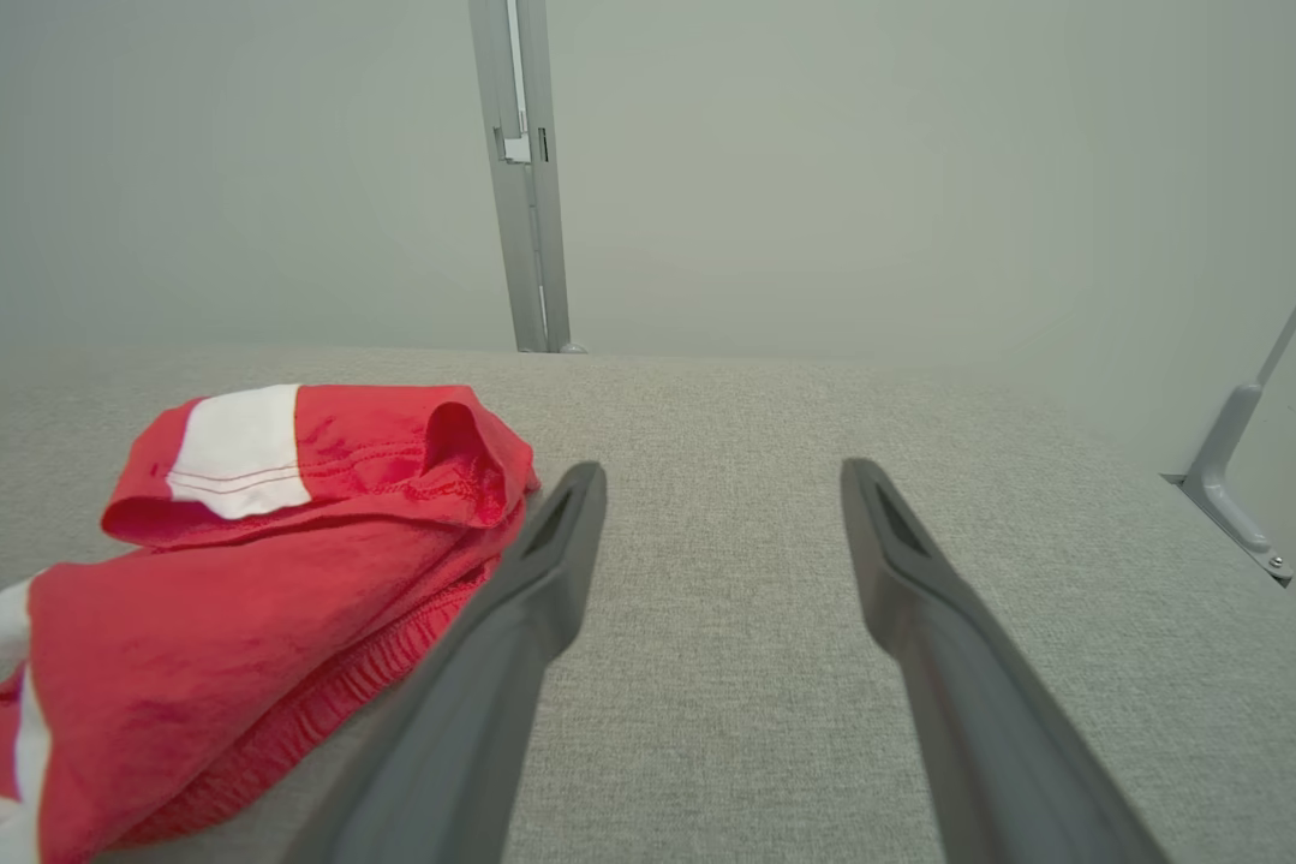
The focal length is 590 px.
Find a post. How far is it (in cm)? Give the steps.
Position in the image: (523, 170)
Endpoints: (491, 179), (557, 172)
Span in the image = √((557 − 491)² + (179 − 172)²) = 66 px
Actual span ≈ 7.6 cm
Distance from the camera = focal length × actual span ÷ span in the image = 590 × 7.6 ÷ 66 = 67.9 cm
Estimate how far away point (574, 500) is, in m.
0.097
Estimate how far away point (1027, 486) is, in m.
0.346
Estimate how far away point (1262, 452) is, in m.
1.020
